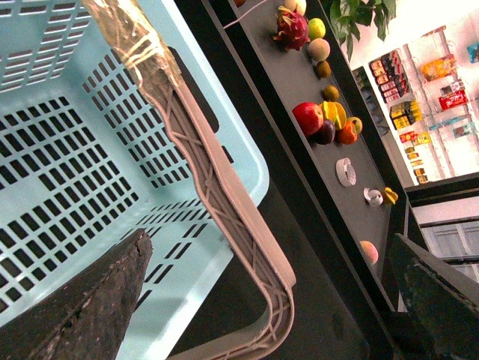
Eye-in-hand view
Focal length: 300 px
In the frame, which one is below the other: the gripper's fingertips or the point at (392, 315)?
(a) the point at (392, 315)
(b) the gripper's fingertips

(a) the point at (392, 315)

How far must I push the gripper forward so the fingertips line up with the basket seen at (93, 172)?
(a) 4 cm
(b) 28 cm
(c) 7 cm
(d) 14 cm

(b) 28 cm

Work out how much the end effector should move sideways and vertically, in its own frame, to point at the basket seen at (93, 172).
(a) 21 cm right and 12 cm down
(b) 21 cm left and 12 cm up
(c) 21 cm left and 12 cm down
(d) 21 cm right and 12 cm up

(c) 21 cm left and 12 cm down

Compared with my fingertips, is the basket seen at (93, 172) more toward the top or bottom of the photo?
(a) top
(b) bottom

(a) top

